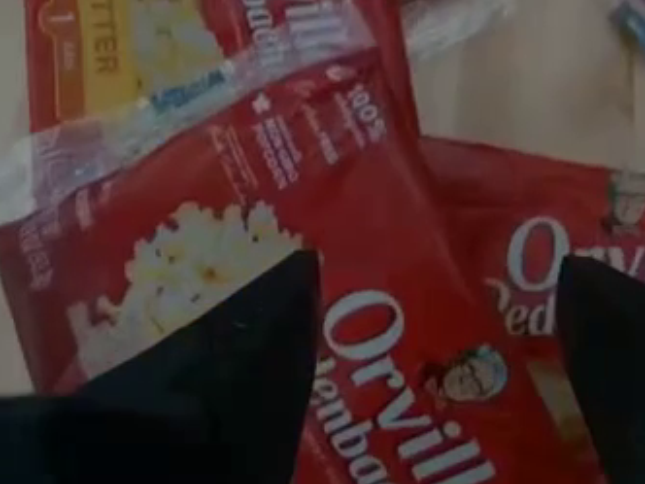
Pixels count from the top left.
[request] the depth at the popcorn bags seen at x=407, y=346 (centimeters)? Reply in plain English.
[reply] It's about 13.4 centimeters away.
[request] Sideways distance, fingertips to the popcorn bags seen at x=407, y=346 (centimeters)? Reply in plain English.
[reply] Something like 0.7 centimeters to the left.
